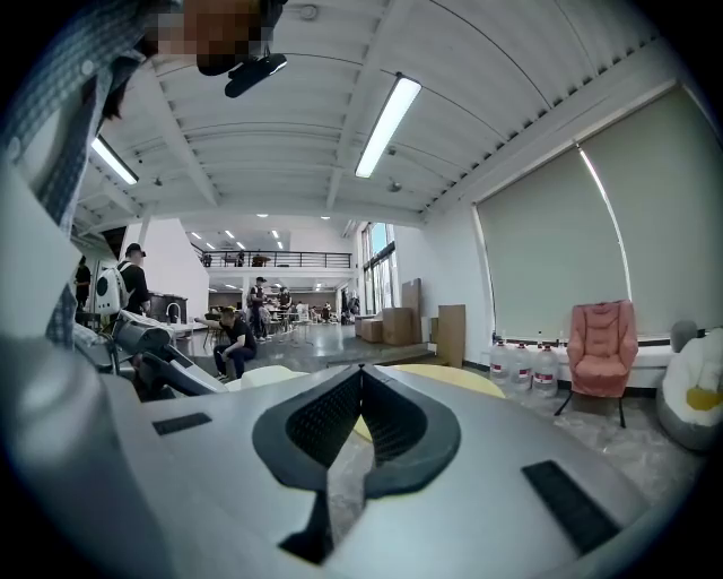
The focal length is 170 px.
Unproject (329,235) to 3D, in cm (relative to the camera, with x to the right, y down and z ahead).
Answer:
(-100.0, -143.6, 505.4)

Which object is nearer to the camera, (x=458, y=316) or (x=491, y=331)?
(x=491, y=331)

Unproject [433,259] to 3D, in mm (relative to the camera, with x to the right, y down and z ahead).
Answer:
(1303, -431, 2993)

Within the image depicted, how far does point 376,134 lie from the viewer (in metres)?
1.19

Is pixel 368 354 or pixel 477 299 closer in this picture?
pixel 477 299

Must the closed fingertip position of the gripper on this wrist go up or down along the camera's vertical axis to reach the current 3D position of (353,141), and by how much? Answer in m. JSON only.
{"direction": "up", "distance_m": 1.603}

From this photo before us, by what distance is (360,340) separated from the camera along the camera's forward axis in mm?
3437

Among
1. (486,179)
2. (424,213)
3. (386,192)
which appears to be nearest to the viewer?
(486,179)

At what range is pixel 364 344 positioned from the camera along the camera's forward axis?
3147mm

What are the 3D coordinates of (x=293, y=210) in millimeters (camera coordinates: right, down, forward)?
(-1072, -1120, 2442)

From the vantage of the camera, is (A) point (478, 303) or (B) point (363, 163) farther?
(A) point (478, 303)

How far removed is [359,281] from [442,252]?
280.9 cm

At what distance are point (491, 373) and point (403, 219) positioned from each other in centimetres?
277.5

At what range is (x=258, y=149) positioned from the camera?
1.47 meters

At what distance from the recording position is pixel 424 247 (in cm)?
323.9

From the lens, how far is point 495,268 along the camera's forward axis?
1.99 m

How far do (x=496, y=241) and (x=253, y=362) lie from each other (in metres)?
3.78

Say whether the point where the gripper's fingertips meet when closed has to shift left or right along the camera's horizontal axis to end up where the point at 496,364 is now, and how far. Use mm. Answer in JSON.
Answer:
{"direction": "right", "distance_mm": 1541}

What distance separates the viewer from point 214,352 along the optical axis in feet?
5.83

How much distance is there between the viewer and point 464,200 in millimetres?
2263

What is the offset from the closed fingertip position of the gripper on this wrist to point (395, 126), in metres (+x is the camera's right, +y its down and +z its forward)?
(0.285, -1.345, 0.996)

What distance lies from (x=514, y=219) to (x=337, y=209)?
2563 mm

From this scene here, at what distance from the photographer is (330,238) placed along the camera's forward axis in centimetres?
506.5

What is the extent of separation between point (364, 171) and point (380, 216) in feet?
4.13

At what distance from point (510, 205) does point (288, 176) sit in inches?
117.32

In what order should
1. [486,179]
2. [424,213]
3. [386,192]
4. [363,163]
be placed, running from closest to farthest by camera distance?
[363,163]
[486,179]
[386,192]
[424,213]

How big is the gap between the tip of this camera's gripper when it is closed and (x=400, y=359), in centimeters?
271.0
